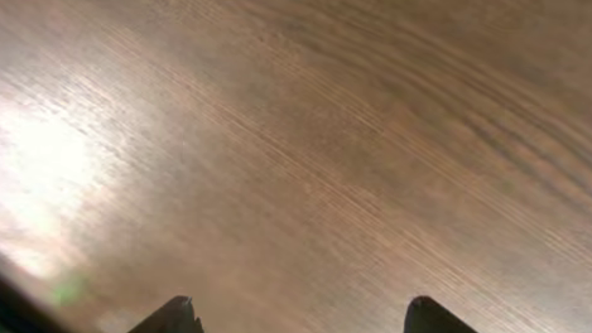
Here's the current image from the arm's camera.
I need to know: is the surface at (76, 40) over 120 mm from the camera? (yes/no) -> Yes
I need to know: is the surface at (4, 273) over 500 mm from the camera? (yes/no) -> No
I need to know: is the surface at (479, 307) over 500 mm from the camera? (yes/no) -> No
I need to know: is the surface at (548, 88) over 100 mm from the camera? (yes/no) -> Yes
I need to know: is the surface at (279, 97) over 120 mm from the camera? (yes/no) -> Yes
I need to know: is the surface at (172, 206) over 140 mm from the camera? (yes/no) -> Yes
